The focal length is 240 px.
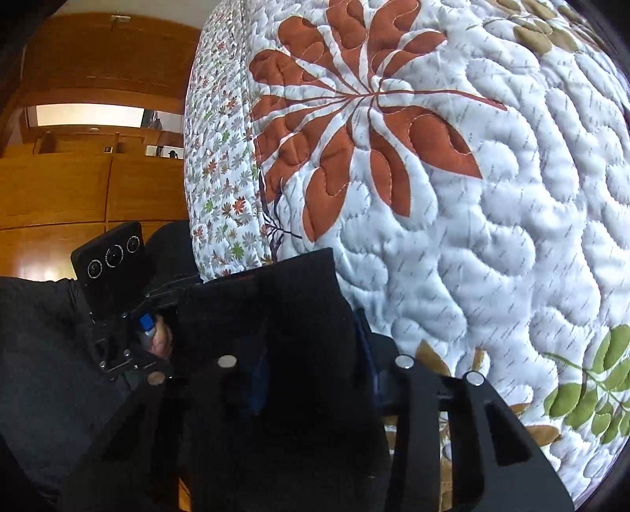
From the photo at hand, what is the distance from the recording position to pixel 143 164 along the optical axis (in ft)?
2.925

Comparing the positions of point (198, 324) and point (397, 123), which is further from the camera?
point (198, 324)

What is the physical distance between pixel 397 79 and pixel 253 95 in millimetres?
126

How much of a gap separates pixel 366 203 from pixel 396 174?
20 mm

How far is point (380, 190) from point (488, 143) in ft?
0.179

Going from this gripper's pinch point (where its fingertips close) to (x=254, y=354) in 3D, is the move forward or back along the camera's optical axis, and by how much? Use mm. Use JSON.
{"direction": "back", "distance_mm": 42}

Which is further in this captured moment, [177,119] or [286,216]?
[177,119]

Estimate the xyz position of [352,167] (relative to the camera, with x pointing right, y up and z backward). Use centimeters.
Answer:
(1.7, 4.7, -11.5)

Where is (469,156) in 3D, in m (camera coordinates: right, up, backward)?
(0.062, 0.043, -0.078)

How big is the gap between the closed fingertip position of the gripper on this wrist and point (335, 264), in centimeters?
3.6

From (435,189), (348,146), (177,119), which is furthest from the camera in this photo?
(177,119)

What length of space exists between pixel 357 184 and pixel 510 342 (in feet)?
0.334

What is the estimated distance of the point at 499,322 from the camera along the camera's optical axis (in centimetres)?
7.7

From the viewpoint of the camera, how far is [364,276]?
11.7 centimetres

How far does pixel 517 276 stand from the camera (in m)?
0.072

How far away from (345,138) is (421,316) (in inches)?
3.76

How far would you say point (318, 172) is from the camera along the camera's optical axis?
129 millimetres

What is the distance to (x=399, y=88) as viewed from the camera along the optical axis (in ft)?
0.297

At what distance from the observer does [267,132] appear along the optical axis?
154 mm

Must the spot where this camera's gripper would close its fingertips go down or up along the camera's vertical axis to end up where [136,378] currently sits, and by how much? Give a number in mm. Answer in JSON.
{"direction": "down", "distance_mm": 81}

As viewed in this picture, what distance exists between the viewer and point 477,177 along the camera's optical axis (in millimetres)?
78

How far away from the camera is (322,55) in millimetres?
114

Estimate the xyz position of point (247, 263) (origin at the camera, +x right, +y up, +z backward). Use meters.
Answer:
(-0.054, -0.001, -0.184)

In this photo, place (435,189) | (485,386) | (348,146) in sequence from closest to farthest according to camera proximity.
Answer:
1. (485,386)
2. (435,189)
3. (348,146)

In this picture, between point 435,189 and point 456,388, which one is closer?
point 456,388

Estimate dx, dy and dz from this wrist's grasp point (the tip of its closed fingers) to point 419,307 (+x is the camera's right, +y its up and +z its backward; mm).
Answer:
(44, 16, 28)

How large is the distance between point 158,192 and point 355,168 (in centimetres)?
117.3
